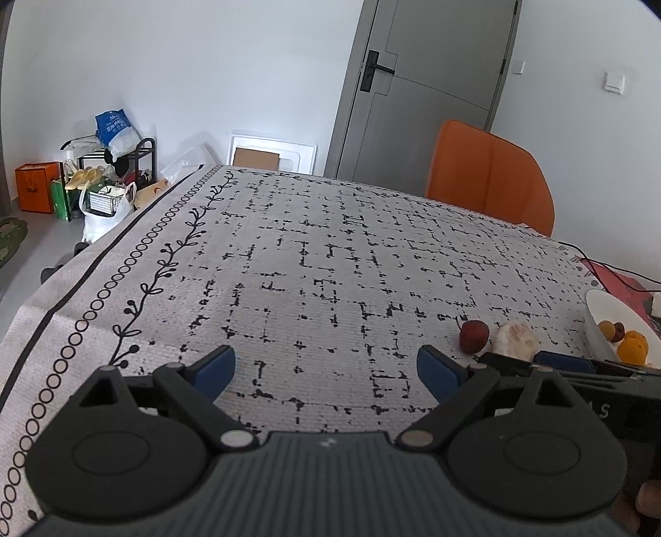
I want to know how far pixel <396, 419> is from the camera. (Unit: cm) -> roughly 15.6 cm
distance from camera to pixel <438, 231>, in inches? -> roughly 14.8 in
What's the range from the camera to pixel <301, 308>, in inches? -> roughly 8.3 in
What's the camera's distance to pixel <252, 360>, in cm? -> roughly 16.7 cm
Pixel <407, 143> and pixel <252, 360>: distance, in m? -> roughly 1.656 m
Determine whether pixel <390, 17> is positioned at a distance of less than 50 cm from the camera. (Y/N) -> N
